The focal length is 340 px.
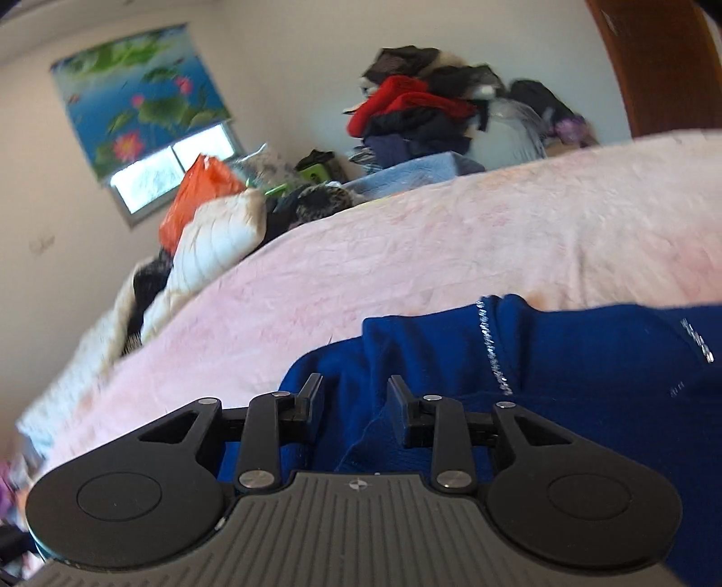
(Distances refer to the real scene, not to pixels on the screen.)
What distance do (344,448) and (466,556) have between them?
0.187 metres

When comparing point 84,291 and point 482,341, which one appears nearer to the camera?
point 482,341

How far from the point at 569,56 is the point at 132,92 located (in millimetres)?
2913

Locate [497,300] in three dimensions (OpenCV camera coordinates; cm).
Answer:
(11.7, -0.3, 26.5)

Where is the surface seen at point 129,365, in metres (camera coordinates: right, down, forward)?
(-0.490, 0.134, 0.599)

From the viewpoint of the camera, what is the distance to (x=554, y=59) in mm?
1373

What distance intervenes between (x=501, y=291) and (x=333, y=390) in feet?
0.558

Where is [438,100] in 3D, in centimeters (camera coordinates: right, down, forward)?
(41.0, -102.3, 144.8)

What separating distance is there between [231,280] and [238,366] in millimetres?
367

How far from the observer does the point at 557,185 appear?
404 millimetres

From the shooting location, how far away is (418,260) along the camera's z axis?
406mm

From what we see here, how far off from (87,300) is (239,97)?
1.982 metres

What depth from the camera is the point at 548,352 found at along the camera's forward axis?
0.203 m

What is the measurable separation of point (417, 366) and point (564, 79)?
7.237 feet

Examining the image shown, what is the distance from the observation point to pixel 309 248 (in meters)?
0.633

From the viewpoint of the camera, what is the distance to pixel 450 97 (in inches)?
58.58

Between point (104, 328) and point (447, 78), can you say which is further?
point (447, 78)

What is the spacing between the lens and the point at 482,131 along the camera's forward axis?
1.515 m

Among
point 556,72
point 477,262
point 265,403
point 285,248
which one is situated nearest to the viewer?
point 265,403

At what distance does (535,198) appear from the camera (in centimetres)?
40.1

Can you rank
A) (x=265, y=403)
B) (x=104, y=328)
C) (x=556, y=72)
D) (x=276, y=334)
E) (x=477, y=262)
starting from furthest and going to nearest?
(x=556, y=72) → (x=104, y=328) → (x=276, y=334) → (x=477, y=262) → (x=265, y=403)

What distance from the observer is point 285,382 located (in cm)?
28.9
